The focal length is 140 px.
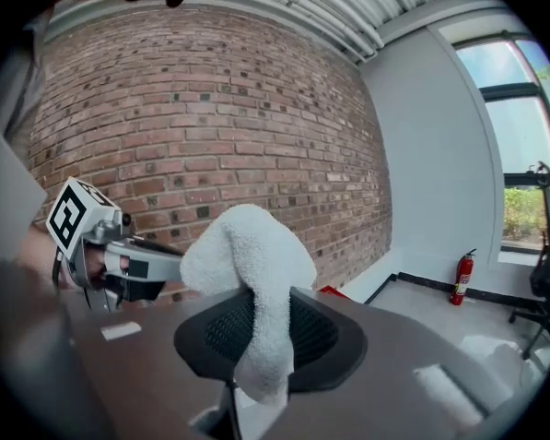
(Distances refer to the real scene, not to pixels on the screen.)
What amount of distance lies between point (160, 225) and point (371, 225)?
132.4 cm

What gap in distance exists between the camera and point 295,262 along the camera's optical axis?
105mm

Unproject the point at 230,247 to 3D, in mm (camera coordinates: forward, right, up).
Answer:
(103, -34, -21)

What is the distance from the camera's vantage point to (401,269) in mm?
1183

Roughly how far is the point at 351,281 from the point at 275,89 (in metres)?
1.30

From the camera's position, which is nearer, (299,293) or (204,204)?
(299,293)

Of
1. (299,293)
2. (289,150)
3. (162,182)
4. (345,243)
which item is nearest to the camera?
(299,293)

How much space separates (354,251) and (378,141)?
1.10 m

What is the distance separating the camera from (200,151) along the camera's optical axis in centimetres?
43.0

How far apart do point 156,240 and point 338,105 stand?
129.2 cm

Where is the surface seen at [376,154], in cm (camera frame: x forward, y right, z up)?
(104.0, 92.6, 59.8)

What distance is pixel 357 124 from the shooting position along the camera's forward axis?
893 millimetres

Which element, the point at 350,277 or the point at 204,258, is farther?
the point at 350,277

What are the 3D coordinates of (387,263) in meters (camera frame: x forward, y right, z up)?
(1.186, 1.169, -0.451)

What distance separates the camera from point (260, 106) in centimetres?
52.0

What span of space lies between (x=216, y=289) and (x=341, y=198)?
840 mm

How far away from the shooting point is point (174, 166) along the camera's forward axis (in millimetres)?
395

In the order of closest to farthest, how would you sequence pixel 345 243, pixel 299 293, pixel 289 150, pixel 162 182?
pixel 299 293 → pixel 162 182 → pixel 289 150 → pixel 345 243

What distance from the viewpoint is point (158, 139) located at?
0.36 m

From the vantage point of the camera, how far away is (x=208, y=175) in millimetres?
452

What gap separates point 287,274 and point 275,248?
21 millimetres

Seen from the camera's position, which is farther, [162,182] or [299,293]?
[162,182]

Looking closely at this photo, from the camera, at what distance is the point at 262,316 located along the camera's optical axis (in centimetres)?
8.6
